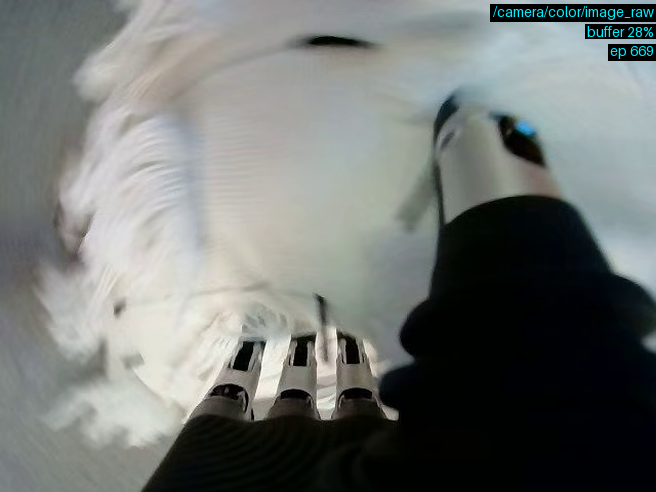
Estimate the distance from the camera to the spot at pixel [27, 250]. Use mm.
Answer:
228mm
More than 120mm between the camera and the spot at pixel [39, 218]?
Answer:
yes
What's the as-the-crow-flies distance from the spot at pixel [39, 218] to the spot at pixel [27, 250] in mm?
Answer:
24mm
